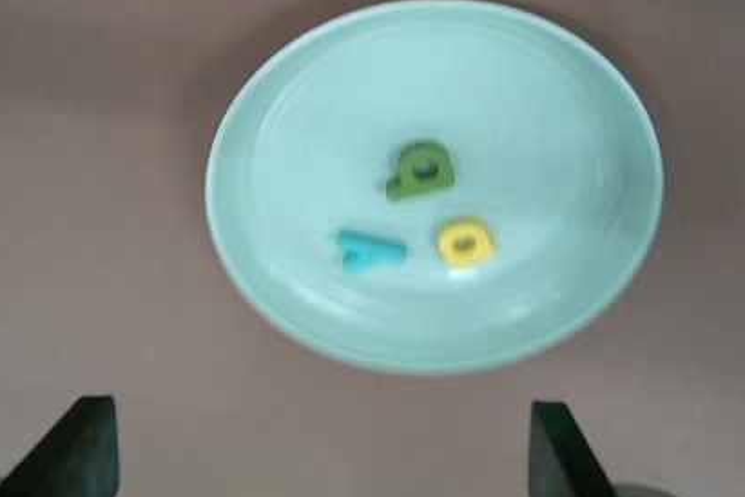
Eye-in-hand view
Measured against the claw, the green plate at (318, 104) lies left.
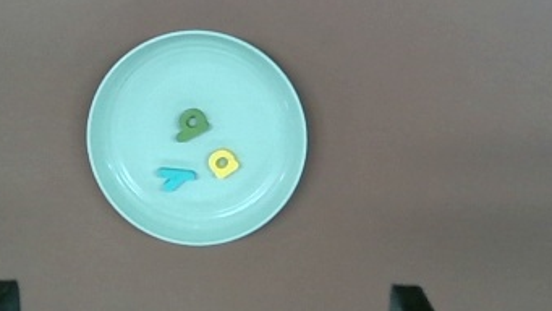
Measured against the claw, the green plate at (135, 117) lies left.
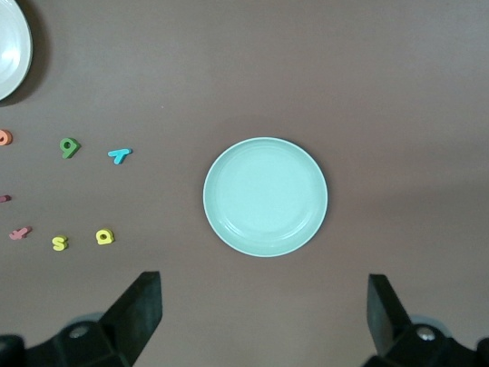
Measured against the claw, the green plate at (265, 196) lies left.
